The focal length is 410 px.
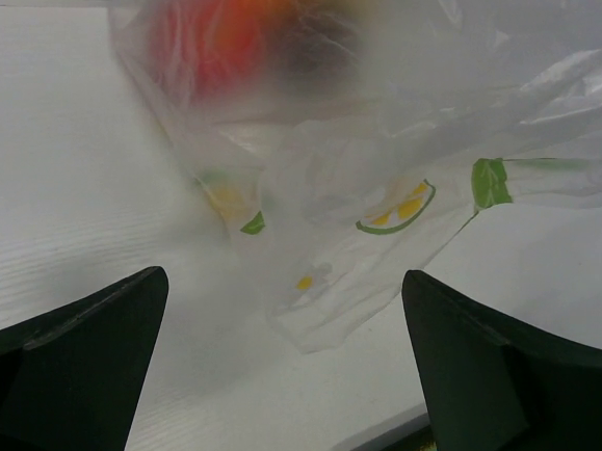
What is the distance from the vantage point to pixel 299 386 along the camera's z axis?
0.342 metres

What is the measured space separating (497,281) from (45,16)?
502 mm

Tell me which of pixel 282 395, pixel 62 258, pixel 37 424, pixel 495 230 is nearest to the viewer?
pixel 37 424

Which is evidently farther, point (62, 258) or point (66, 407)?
point (62, 258)

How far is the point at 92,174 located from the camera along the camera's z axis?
0.961ft

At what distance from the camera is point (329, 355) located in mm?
358

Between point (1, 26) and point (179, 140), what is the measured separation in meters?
0.139

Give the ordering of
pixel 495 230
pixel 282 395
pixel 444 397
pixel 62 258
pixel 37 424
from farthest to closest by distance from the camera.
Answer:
pixel 495 230 → pixel 282 395 → pixel 62 258 → pixel 444 397 → pixel 37 424

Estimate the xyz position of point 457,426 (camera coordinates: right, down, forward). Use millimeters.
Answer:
(39, 50, 99)

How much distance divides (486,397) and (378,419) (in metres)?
0.322

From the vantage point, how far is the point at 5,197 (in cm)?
26.7

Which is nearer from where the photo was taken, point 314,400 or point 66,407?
point 66,407

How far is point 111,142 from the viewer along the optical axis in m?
0.302

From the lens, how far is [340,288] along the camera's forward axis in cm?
37.2

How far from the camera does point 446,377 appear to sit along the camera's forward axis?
0.350 ft

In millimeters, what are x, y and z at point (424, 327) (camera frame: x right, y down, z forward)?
(38, 31, 124)

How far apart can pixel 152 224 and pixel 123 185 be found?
0.118ft

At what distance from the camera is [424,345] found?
0.408 feet

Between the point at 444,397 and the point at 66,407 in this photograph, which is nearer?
the point at 66,407

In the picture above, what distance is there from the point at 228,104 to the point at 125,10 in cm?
10.7

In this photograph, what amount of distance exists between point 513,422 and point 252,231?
0.279m

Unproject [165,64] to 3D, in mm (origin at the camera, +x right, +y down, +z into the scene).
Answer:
(-109, -129, 325)

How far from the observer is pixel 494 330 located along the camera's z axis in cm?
8.7
